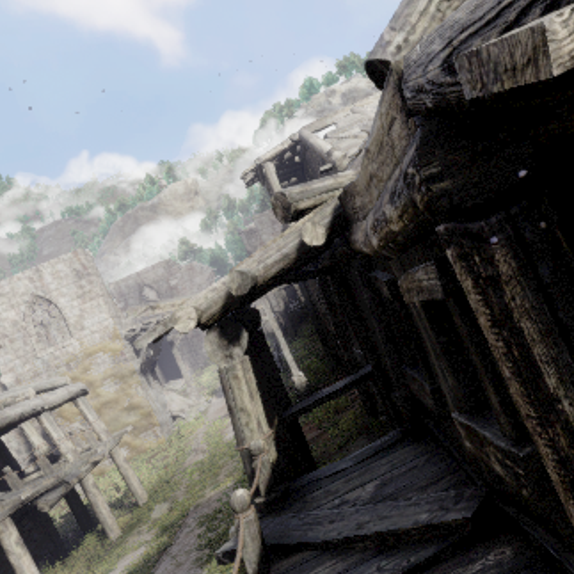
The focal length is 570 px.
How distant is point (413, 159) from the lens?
2702 mm

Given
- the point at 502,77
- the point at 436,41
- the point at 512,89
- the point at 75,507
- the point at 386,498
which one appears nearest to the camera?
the point at 502,77

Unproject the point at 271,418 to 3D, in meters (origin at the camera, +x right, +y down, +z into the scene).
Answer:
(-0.21, 2.12, 9.52)

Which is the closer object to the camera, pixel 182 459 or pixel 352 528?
pixel 352 528

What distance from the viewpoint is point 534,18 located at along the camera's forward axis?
4.75ft

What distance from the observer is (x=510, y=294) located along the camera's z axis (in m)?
2.37

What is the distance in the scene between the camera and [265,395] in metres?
9.53

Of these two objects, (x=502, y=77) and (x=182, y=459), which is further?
(x=182, y=459)

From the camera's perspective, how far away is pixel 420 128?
2586 millimetres

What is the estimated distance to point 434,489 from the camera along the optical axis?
5403 mm

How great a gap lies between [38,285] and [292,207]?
27297mm

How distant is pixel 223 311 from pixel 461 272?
5.02m

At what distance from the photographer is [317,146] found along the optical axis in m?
22.3

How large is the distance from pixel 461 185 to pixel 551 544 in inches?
93.6

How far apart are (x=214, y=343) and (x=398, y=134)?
15.9ft

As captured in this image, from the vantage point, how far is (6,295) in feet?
102

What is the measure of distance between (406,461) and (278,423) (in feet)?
11.4

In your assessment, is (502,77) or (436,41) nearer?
(502,77)

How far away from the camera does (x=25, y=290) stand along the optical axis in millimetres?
31195

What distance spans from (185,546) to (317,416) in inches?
289

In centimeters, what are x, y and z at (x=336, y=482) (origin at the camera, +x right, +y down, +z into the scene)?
(62, 228, 683)

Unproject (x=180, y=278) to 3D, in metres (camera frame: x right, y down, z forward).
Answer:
(-9.94, -1.05, 55.82)

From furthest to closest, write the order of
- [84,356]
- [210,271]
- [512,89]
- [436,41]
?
[210,271], [84,356], [436,41], [512,89]
